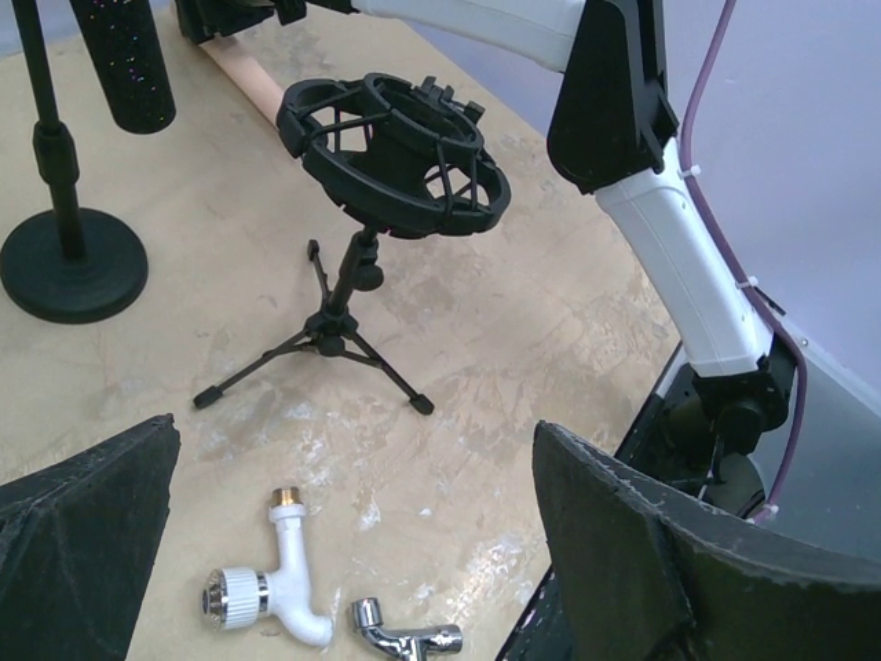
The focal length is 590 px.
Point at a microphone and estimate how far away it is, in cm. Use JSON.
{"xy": [121, 54], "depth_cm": 32.2}
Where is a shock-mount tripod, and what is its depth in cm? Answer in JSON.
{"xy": [424, 148], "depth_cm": 20.6}
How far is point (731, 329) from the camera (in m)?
0.46
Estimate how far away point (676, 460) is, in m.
0.57
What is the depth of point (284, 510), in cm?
42.5
